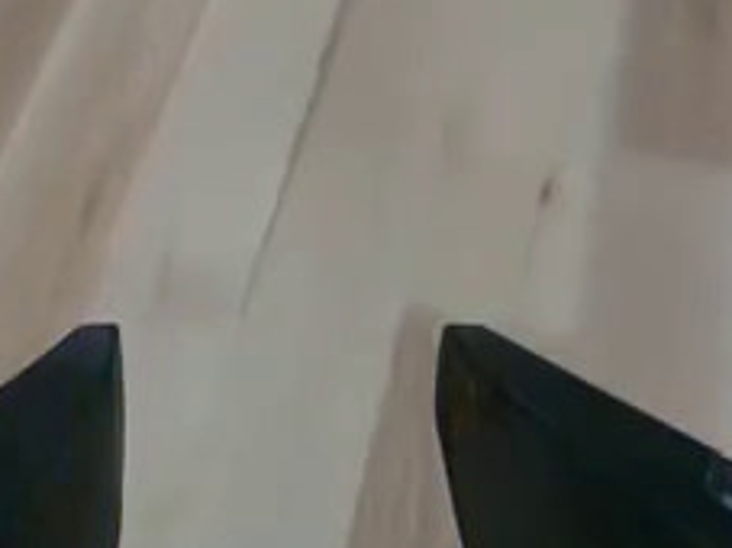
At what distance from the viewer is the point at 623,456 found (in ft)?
0.264

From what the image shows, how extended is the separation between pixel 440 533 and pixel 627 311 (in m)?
0.085

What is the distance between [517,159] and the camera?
33.3 cm

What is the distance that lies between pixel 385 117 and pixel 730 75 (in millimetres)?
113

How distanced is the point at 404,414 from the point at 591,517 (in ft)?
0.700

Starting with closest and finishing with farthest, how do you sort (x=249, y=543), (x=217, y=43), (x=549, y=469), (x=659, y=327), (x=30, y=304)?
1. (x=549, y=469)
2. (x=249, y=543)
3. (x=30, y=304)
4. (x=659, y=327)
5. (x=217, y=43)

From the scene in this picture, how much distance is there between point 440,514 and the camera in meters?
0.280

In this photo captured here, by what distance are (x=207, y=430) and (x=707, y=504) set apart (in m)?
0.220

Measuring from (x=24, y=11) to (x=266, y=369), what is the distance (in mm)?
153

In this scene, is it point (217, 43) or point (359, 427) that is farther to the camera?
point (217, 43)

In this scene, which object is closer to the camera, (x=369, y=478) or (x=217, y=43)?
(x=369, y=478)

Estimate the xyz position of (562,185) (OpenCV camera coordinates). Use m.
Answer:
(0.058, -0.027, 0.330)

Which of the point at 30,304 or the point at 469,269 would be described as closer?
the point at 30,304

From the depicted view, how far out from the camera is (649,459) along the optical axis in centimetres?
8.0

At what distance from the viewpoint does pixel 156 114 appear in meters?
0.326

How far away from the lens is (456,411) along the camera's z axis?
4.07 inches

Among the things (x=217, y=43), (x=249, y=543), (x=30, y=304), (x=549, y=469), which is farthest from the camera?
(x=217, y=43)

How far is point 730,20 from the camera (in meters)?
0.368

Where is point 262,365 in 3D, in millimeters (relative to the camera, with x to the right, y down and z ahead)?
(-30, 25, 292)

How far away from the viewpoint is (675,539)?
2.72 inches

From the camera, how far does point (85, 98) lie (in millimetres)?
325

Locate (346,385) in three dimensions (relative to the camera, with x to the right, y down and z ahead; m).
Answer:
(-0.007, 0.030, 0.292)

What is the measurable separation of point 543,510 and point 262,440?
0.664 ft
